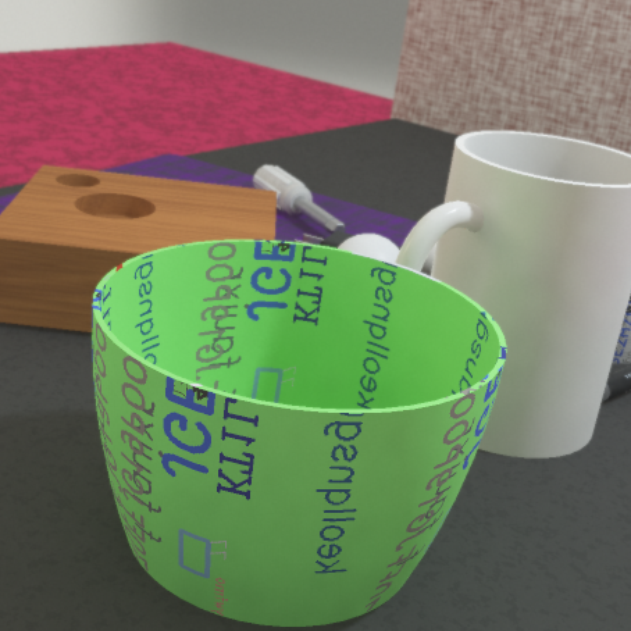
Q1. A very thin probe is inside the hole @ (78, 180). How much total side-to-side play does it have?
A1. 23 mm

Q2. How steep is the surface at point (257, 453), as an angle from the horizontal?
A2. 86 degrees

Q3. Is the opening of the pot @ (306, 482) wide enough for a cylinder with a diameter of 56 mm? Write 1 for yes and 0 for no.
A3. 1

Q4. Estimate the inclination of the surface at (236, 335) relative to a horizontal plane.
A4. 80 degrees

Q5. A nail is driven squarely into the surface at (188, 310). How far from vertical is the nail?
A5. 83 degrees

